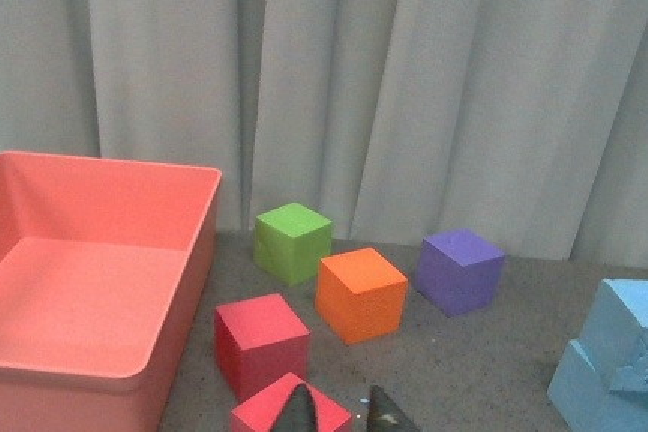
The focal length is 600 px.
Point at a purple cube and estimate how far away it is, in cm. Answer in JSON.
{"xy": [459, 264], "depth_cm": 57.7}
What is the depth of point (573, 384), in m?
0.48
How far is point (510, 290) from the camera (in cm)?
66.0
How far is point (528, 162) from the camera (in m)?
0.64
